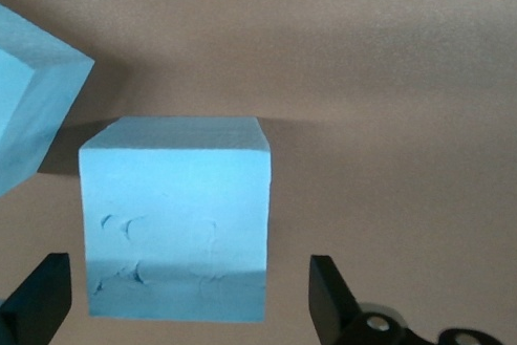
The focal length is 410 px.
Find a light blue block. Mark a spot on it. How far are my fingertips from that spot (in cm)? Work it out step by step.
Where the fingertips would meet: at (189, 277), depth ≈ 16.4 cm
Light blue block: at (175, 188), depth ≈ 12.7 cm
Forward = object depth - fingertip depth = 12.7 - 16.4 = -3.7 cm
Right of the fingertips ≈ -0.2 cm
Down from the fingertips ≈ -4.2 cm
Total distance = √(forward² + right² + down²) = √((-3.7)² + (-0.2)² + (-4.2)²) = 5.6 cm
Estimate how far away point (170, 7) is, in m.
0.174
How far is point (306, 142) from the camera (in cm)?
18.3
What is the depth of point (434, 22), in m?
0.172
